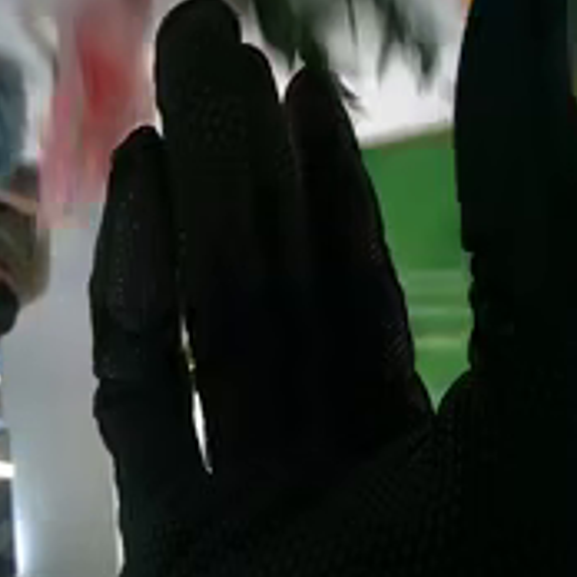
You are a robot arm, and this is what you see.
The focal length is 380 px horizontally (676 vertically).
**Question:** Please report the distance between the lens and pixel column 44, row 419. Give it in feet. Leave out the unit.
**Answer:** 9.6

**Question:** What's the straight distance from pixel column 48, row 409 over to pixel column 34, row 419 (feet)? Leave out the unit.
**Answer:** 0.5

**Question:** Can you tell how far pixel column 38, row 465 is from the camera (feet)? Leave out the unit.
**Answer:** 9.8

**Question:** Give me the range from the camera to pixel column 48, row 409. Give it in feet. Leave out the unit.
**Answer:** 9.6

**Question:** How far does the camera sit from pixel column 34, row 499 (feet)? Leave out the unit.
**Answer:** 9.9

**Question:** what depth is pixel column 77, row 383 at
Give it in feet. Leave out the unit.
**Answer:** 9.3

